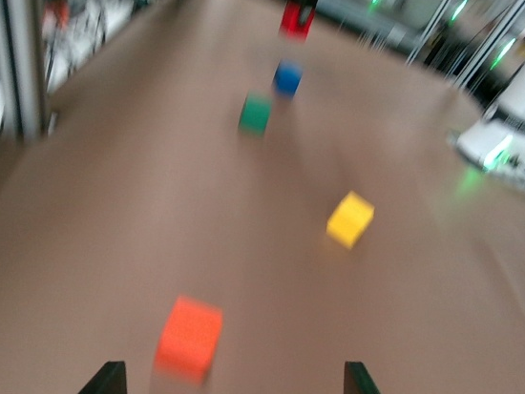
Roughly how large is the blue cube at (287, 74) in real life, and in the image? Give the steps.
Real size ≈ 7.5 cm
Opposite edges: (281, 94), (292, 63)
Apparent size = √((292 − 281)² + (94 − 63)²) = 33 px
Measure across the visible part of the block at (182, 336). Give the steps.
Real size ≈ 5.1 cm
Opposite edges: (164, 330), (215, 348)
Apparent size = √((215 − 164)² + (348 − 330)²) = 54 px
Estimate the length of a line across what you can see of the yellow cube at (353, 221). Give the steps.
Real size ≈ 5.2 cm
Opposite edges: (336, 209), (364, 229)
Apparent size = √((364 − 336)² + (229 − 209)²) = 34 px
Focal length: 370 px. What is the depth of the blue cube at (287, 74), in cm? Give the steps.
Distance = focal length × real size ÷ apparent size = 370 × 7.5 ÷ 33 = 84.1 cm
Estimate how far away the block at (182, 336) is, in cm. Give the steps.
Distance = focal length × real size ÷ apparent size = 370 × 5.1 ÷ 54 = 34.9 cm
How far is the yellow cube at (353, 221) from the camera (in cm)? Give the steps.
Distance = focal length × real size ÷ apparent size = 370 × 5.2 ÷ 34 = 56.6 cm
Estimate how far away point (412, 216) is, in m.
0.72
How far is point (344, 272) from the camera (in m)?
0.55
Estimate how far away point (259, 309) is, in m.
0.45
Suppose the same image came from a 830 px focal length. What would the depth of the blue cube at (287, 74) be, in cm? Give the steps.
Distance = focal length × real size ÷ apparent size = 830 × 7.5 ÷ 33 = 188.6 cm
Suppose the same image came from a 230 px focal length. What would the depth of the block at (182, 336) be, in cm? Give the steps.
Distance = focal length × real size ÷ apparent size = 230 × 5.1 ÷ 54 = 21.7 cm
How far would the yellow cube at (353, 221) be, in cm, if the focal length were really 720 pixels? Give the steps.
Distance = focal length × real size ÷ apparent size = 720 × 5.2 ÷ 34 = 110.1 cm
